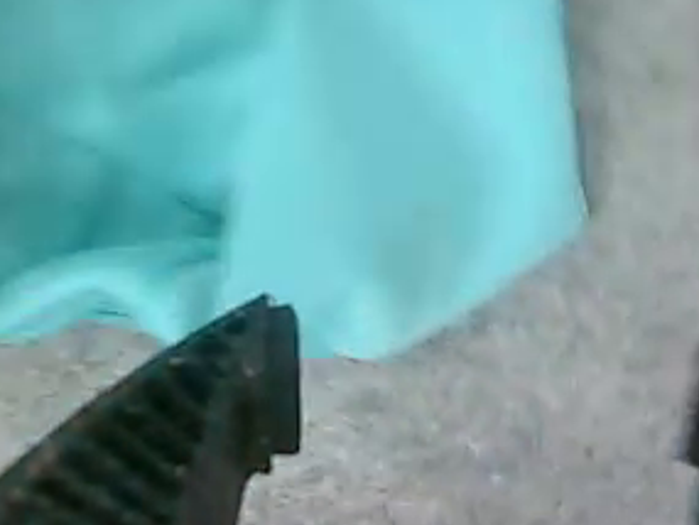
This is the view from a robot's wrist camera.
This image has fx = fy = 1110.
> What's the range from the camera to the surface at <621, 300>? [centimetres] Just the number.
22
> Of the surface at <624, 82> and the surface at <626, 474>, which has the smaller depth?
surface at <624, 82>
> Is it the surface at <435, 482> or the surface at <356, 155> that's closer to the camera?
surface at <356, 155>
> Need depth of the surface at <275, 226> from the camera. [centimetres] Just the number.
21
